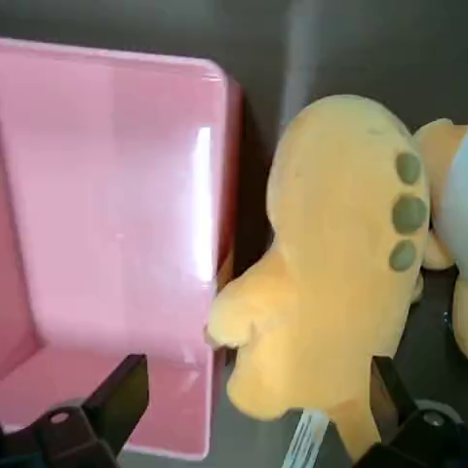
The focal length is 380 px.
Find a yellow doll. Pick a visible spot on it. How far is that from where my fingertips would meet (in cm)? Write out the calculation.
Where the fingertips would meet: pixel (261, 362), depth ~ 15.6 cm
Yellow doll: pixel (320, 307), depth ~ 24.0 cm
Ahead = object depth - fingertip depth = 24.0 - 15.6 = 8.4 cm
Right of the fingertips ~ 3.3 cm
Down from the fingertips ~ -0.8 cm
Total distance = sqrt(ahead**2 + right**2 + down**2) = sqrt(8.4**2 + 3.3**2 + (-0.8)**2) = 9.1 cm
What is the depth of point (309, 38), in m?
0.288
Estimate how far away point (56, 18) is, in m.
0.299
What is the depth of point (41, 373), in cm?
39.2
